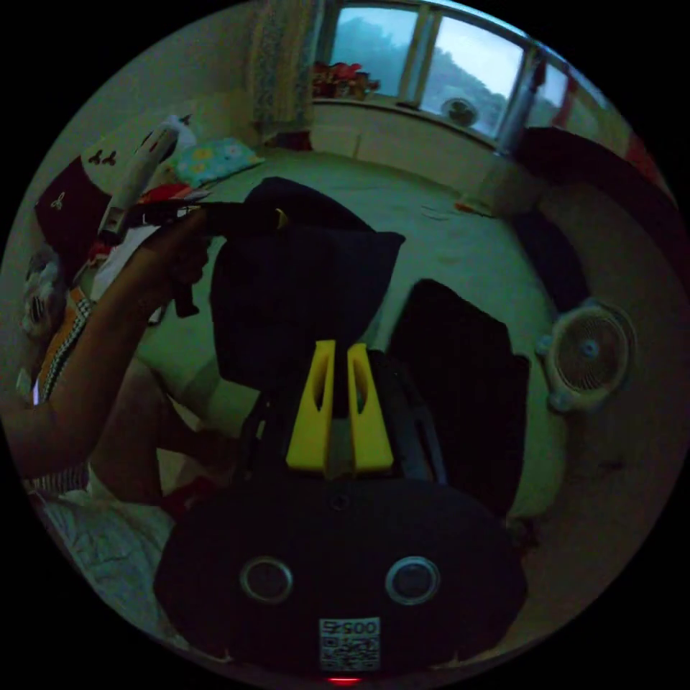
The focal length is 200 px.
Nearer to camera: pixel x=166, y=372, or pixel x=505, y=461? Tell me briefly.
Answer:
pixel x=505, y=461
Tell me the distance from the viewpoint to pixel x=495, y=227. Tell me briefly.
Answer:
It's roughly 83 cm from the lens.
Does pixel x=456, y=240 lie farther from the camera than pixel x=227, y=415? (Y/N)
Answer:
Y
How distant is pixel x=456, y=240 from pixel x=166, y=372? Tell me briefly.
Answer:
I get 103 cm.
How far does pixel x=513, y=286 lie from the point of view of this shot? Tell me briefly.
Answer:
Estimated at 58 cm.
How far is pixel x=495, y=227 to pixel x=505, y=461? Tell me briefly.
Answer:
About 119 cm, straight-line.
i need the depth for pixel x=471, y=277
Tell me briefly.
Answer:
Around 56 cm.
Distance of pixel x=513, y=286 relative to pixel x=471, y=277? Tell me briefly.
Answer:
The distance is about 22 cm.
